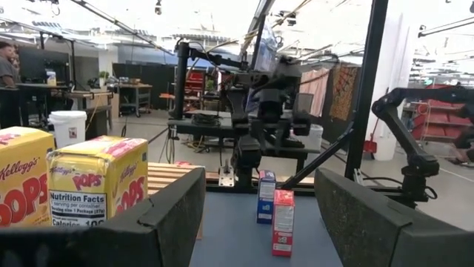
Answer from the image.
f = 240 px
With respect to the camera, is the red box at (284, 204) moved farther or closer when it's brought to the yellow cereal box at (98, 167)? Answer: closer
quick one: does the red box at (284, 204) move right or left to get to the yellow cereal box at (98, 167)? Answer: left
